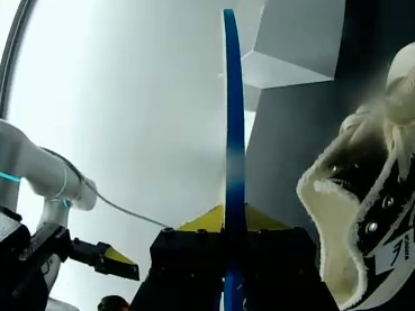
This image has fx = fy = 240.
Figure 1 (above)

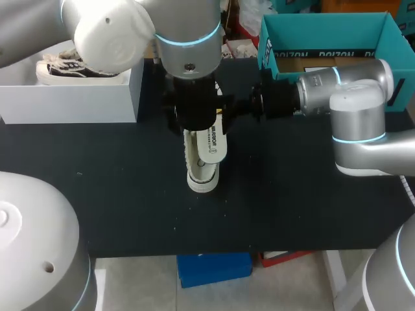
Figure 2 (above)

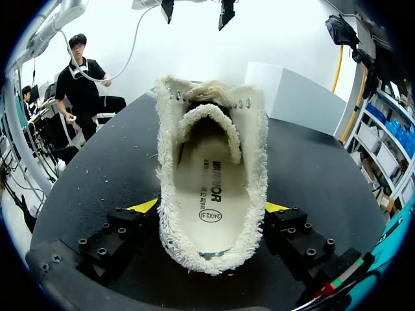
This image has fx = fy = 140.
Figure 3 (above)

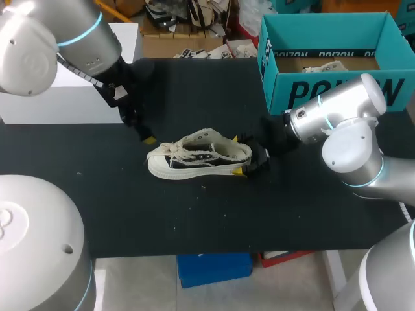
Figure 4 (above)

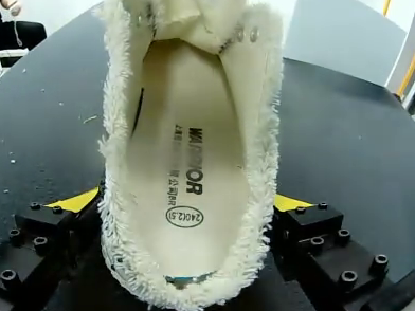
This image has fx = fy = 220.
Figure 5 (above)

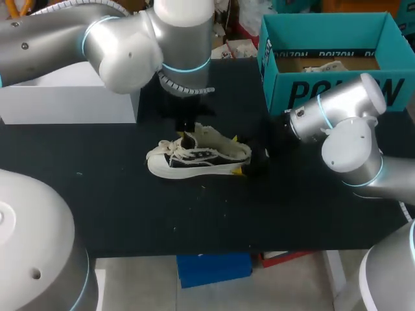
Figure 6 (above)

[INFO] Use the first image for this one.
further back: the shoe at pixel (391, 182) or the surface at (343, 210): the surface at (343, 210)
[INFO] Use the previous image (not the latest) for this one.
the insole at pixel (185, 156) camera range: 0.12 m
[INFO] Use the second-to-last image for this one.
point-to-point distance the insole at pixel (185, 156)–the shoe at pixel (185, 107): 0.03 m
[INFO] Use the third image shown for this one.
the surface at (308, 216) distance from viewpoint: 0.12 m
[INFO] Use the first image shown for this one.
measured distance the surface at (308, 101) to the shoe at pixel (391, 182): 0.31 m
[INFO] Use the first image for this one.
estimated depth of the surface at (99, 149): 1.55 m
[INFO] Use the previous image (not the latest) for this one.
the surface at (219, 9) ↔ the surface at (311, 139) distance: 0.14 m
